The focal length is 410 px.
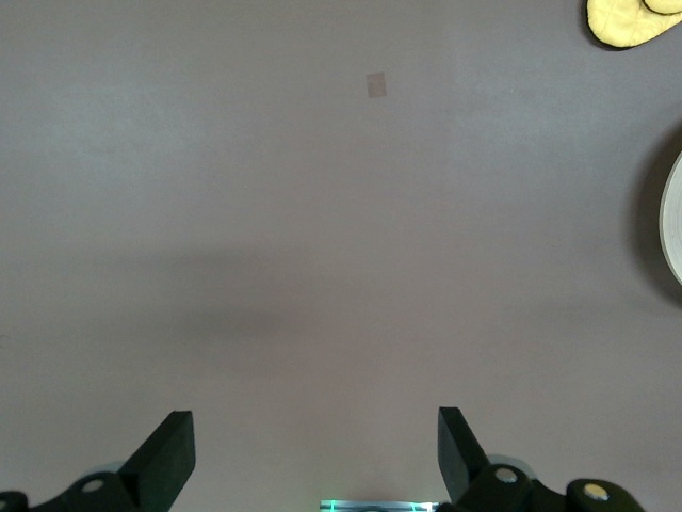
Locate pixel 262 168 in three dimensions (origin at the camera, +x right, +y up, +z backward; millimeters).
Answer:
(-112, 127, -567)

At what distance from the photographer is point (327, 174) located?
56.3 centimetres

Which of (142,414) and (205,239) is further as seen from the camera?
(142,414)

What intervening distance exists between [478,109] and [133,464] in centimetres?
54.7

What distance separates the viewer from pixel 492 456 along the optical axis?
0.631 m

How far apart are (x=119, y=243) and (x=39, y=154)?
0.163m

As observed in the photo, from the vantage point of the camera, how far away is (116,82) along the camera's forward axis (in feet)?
1.816

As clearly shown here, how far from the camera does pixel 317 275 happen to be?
592mm

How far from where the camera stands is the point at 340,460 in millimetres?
652

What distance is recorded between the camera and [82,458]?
676 mm

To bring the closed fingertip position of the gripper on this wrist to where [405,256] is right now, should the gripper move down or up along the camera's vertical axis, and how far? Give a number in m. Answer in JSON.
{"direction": "up", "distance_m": 0.068}

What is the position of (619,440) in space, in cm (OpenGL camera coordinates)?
(41.8, -27.2, -62.1)

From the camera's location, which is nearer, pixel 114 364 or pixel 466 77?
pixel 466 77

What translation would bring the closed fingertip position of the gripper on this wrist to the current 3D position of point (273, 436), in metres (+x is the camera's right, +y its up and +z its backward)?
(-0.102, -0.216, -0.485)

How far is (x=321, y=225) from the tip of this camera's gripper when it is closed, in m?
0.428

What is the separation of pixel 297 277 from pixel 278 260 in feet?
0.120

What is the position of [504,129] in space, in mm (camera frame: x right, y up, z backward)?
(211, 172, -541)

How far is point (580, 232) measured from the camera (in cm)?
56.2

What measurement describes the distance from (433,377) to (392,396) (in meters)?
0.068

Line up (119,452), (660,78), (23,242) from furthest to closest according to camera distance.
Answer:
(119,452), (23,242), (660,78)

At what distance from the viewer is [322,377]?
624 millimetres

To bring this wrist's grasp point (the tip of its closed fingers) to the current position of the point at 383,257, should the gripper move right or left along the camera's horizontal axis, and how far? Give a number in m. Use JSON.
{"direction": "right", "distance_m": 0.065}

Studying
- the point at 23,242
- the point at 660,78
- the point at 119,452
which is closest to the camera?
the point at 660,78

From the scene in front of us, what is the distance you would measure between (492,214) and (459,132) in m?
0.119

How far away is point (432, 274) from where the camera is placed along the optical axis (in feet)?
1.913

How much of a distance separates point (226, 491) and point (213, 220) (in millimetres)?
446
